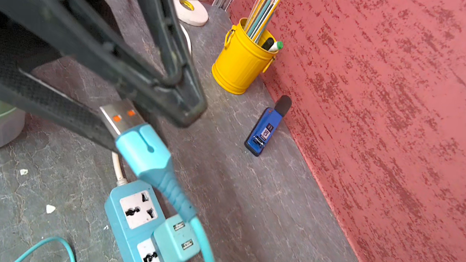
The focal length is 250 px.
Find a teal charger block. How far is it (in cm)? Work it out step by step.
Pixel: (174, 236)
Edges: (163, 223), (185, 261)
Span in pixels = √((185 - 163)² + (261 - 223)²) = 44 px
Physical span ≈ 3.9 cm
Distance = focal length × physical span / span in pixels = 250 × 3.9 / 44 = 22.2 cm
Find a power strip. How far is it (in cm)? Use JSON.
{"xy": [132, 207], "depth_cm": 27.6}
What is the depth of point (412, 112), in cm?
41.3
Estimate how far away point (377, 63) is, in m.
0.453
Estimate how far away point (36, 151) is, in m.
0.285
